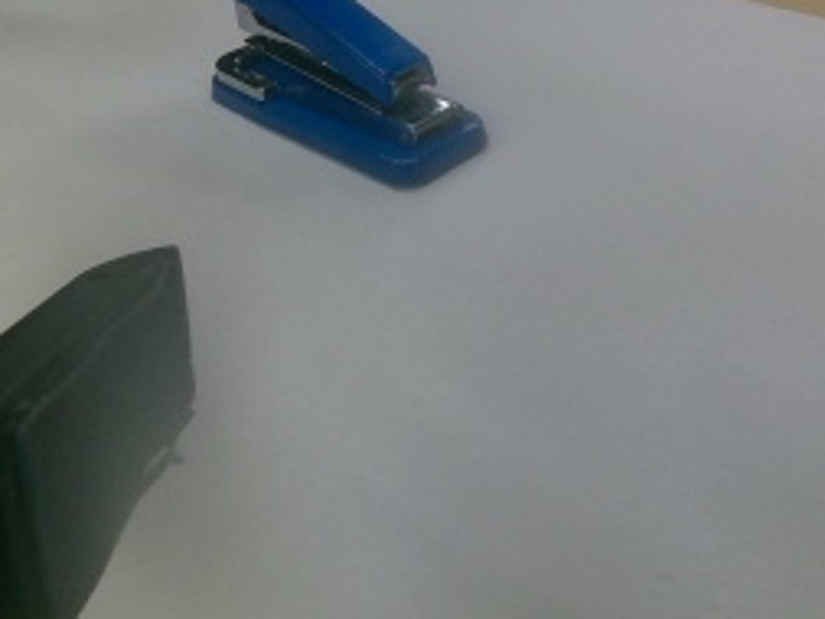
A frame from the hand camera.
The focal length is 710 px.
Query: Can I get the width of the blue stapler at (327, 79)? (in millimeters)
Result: It's about 56 millimeters across.
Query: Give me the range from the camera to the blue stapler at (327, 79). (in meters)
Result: Close to 0.29 meters.
